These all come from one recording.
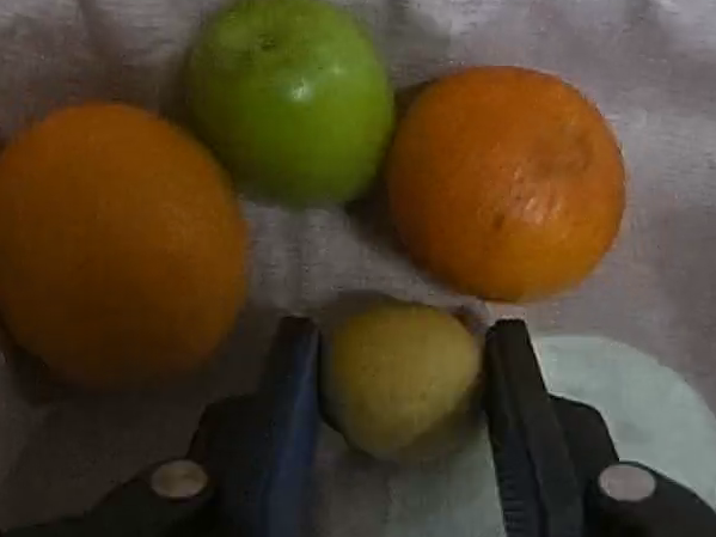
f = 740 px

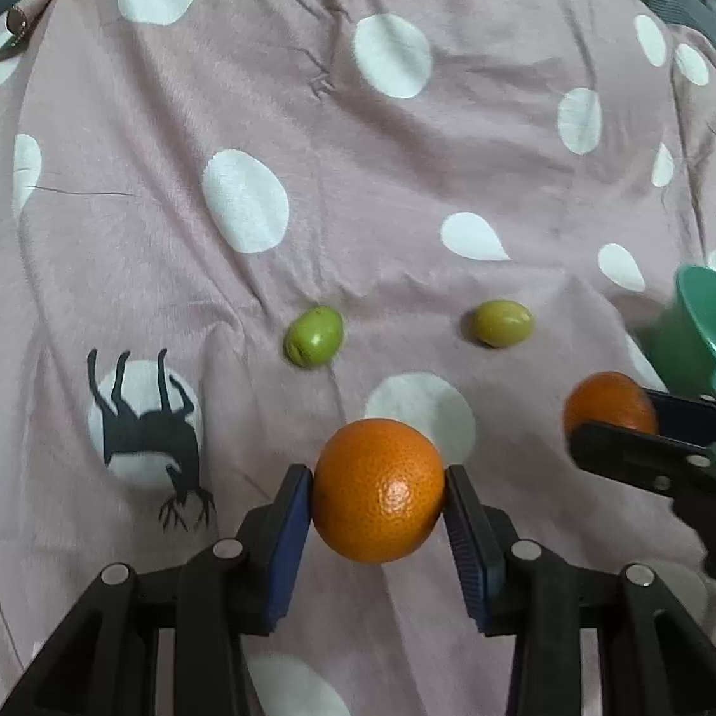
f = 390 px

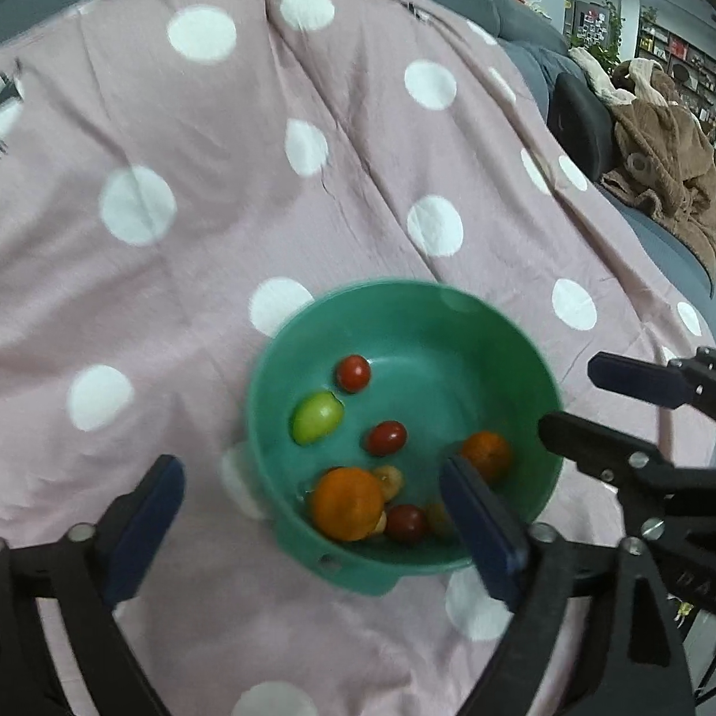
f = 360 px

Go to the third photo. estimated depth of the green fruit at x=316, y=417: 256mm.
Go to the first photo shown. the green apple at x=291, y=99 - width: 32mm.
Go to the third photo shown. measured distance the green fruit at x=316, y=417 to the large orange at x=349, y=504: 82mm.
